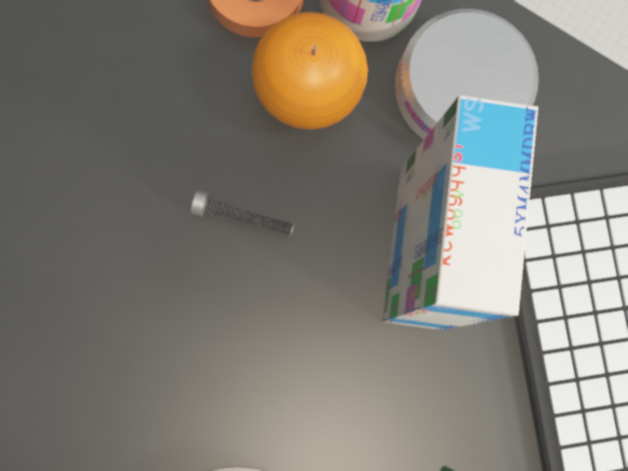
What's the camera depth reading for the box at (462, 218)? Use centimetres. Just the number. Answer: 41.8
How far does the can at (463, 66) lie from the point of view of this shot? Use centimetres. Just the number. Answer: 56.5
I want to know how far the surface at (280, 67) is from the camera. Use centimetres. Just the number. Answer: 53.1
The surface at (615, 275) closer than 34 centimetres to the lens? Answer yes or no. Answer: No.
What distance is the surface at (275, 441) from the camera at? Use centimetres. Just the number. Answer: 55.9
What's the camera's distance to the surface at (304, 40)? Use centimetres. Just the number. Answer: 53.0
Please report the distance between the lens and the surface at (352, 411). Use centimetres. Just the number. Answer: 56.5
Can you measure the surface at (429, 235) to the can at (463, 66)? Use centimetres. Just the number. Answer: 15.6
